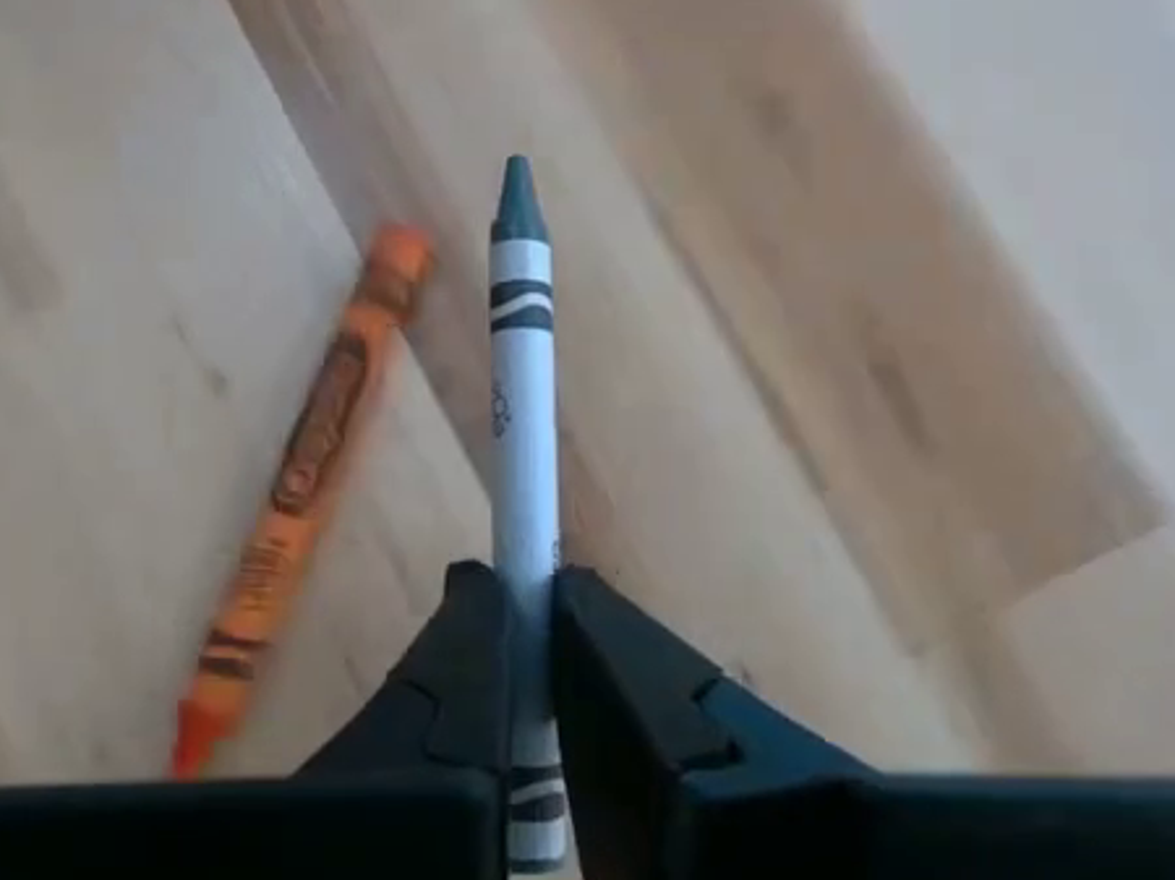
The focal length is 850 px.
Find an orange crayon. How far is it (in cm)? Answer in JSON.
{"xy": [298, 487], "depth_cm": 12.7}
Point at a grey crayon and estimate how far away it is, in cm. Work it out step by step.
Pixel: (523, 382)
Edge pixels: (516, 157), (535, 873)
Size in the image = sqrt((535 - 516)^2 + (873 - 157)^2) = 716 px
Real size: about 9.2 cm
Depth = focal length * real size / size in the image = 850 * 9.2 / 716 = 10.9 cm
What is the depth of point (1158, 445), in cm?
12.1
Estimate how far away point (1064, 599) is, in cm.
12.0
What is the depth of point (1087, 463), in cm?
12.1
